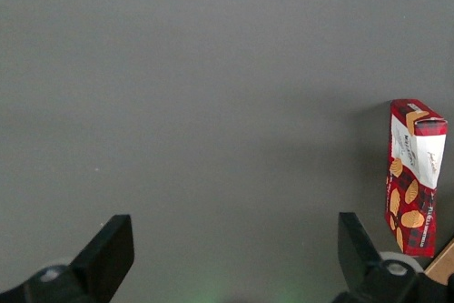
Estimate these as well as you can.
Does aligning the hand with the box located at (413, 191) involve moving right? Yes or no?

Yes.

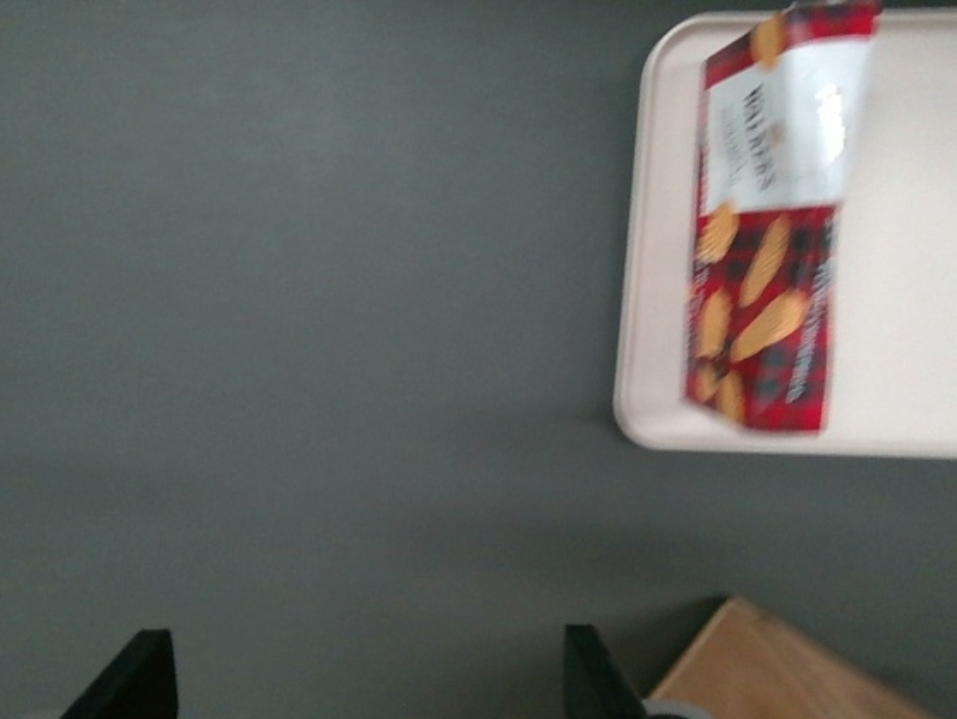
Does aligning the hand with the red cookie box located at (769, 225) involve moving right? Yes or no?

Yes.

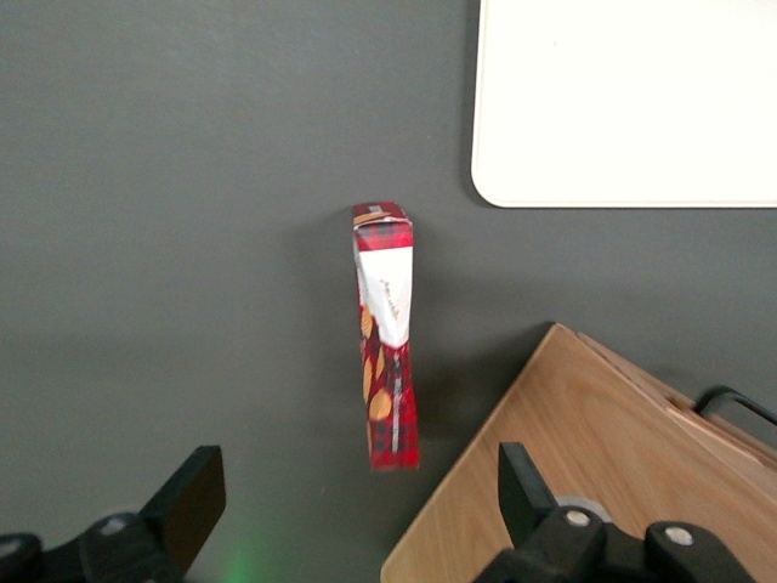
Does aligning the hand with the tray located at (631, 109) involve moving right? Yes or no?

Yes.

